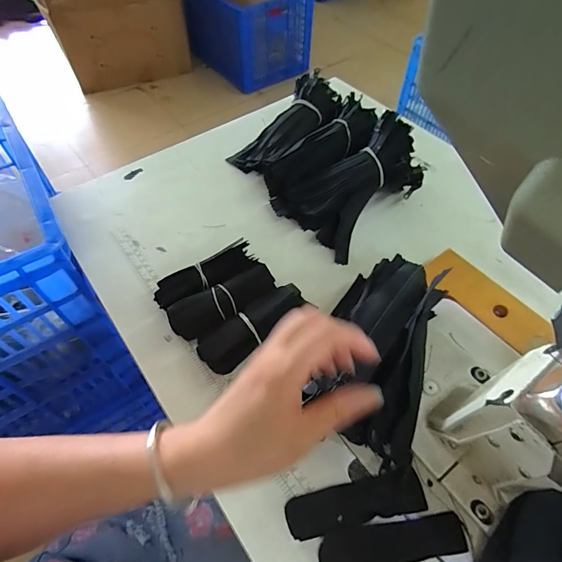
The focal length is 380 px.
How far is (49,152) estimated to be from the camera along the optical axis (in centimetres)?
211.6

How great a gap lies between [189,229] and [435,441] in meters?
0.372

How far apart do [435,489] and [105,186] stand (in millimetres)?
549

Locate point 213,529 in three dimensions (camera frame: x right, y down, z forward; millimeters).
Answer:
(-79, 294, 453)

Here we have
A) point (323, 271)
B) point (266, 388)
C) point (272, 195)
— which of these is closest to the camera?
point (266, 388)

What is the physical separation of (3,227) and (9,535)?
2.654ft

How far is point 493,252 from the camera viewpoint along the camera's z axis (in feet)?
1.557

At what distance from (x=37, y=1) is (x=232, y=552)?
2.770 m

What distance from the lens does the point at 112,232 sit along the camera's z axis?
513mm

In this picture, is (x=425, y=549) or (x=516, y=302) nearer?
(x=425, y=549)

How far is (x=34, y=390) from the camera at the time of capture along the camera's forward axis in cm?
61.2

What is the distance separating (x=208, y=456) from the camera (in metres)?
0.249

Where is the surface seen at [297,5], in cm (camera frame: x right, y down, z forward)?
(8.8, -145.7, 202.6)

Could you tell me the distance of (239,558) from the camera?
1.451 feet

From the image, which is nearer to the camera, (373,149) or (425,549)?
(425,549)

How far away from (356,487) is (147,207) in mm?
433

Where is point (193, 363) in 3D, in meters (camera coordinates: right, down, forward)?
(-0.092, 0.087, 0.402)

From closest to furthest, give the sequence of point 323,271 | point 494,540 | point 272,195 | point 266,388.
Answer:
point 266,388, point 494,540, point 323,271, point 272,195

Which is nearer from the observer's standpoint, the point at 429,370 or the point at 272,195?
the point at 429,370

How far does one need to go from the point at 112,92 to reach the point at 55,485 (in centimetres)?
252.8

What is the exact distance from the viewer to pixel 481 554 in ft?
0.945

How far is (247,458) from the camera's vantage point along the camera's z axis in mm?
247

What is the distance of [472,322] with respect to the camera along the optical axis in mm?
390
